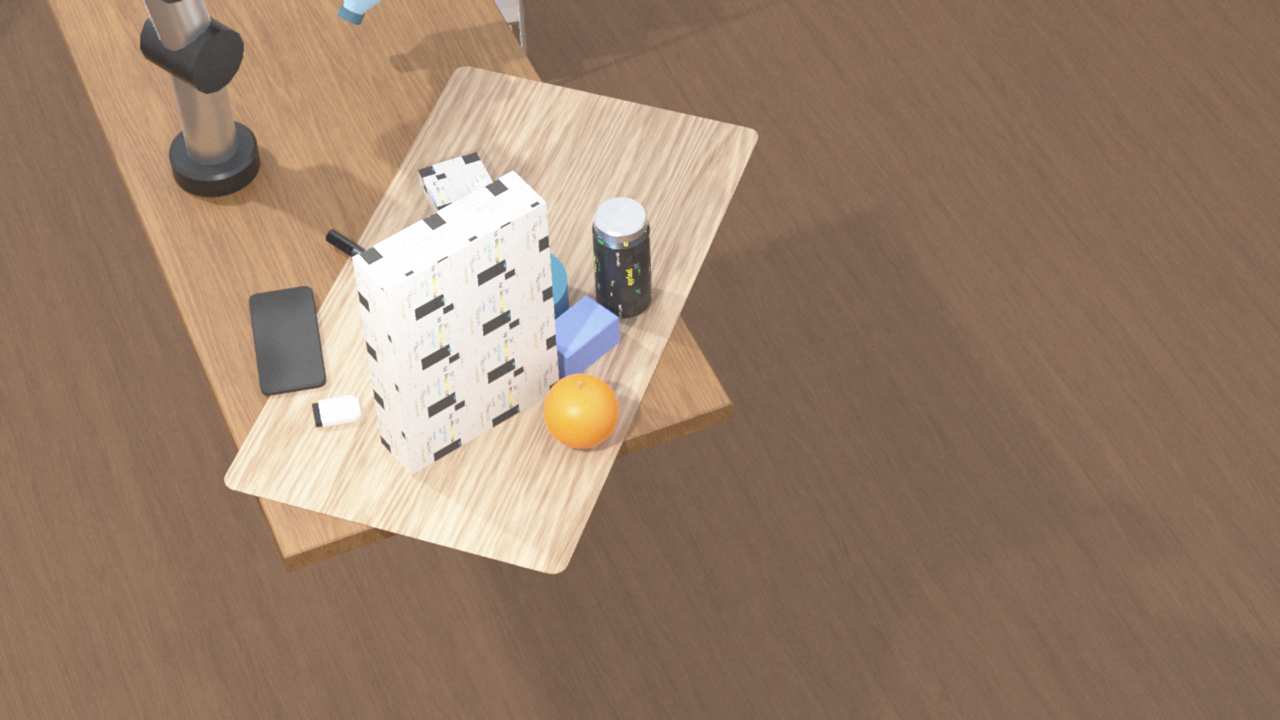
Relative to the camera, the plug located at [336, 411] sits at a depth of 9ft.
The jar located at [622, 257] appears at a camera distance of 9ft.
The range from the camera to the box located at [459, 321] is 9ft.
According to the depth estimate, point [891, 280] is 14ft from the camera.
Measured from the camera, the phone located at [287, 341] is 9ft away.
